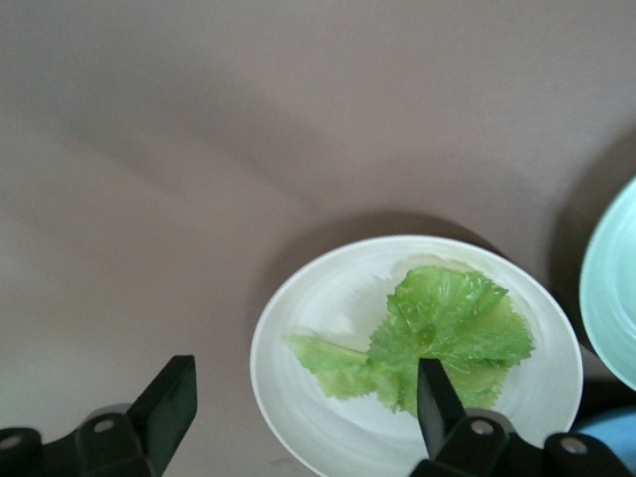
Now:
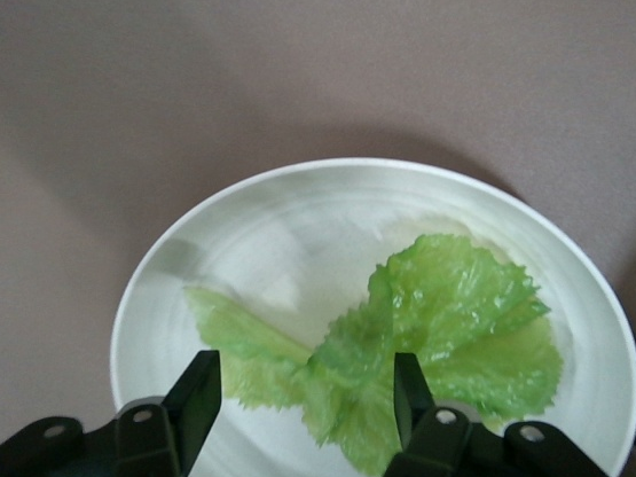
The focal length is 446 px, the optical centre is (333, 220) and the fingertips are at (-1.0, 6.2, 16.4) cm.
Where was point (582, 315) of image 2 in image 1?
[525, 290]
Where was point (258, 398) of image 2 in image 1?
[347, 392]
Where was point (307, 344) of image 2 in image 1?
[363, 351]
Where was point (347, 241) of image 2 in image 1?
[370, 283]
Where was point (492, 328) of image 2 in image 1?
[475, 311]
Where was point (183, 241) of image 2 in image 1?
[276, 311]
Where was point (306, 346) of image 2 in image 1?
[363, 352]
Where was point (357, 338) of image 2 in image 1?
[388, 340]
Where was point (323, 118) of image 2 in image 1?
[336, 216]
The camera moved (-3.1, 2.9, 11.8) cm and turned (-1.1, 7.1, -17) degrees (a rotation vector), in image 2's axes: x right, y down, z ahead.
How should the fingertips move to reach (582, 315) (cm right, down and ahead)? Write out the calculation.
In image 1: (525, 290)
Lens distortion: small
Without the rotation = (525, 290) rotated by (1.1, -7.1, 17) degrees = (437, 321)
Disparity in x = 437 - 582 = -145 px
Pixels from centre = 437 - 333 = 104 px
Depth = (focal length · move right - pixels from centre · move ahead) / disparity = (446 · (-3.1) - 104 · 11.8) / (-145) = (-1382.6 - 1227.2) / (-145) = -2609.8 / (-145) = 18.0 cm
Right of the camera ≈ 10.2 cm
Down from the camera ≈ 3.9 cm
From the fingertips = (right, down, depth) - fingertips = (10.2, 3.9, 18.0) - (-1.0, 6.2, 16.4) = (11.2, -2.3, 1.6) cm
Would closing now pinch that exact spot? no
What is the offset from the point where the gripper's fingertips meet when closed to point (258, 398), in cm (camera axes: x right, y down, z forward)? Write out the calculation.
In image 1: (347, 392)
Lens distortion: small
Without the rotation = (347, 392) rotated by (1.1, -7.1, 17) degrees = (243, 373)
Disparity in y = 373 - 398 = -25 px
Pixels from centre = 373 - 220 = 153 px
Depth = (focal length · move down - pixels from centre · move ahead) / disparity = (446 · 2.9 - 153 · 11.8) / (-25) = (1293.4 - 1805.4) / (-25) = -512 / (-25) = 20.5 cm
Right of the camera = (x - centre x) · depth / focal length = (258 - 333) · 20.5 / 446 = -3.4 cm
Down from the camera = (y - centre y) · depth / focal length = (398 - 220) · 20.5 / 446 = 8.2 cm
From the fingertips = (right, down, depth) - fingertips = (-3.4, 8.2, 20.5) - (-1.0, 6.2, 16.4) = (-2.4, 2.0, 4.1) cm
Would closing now pinch that exact spot? no
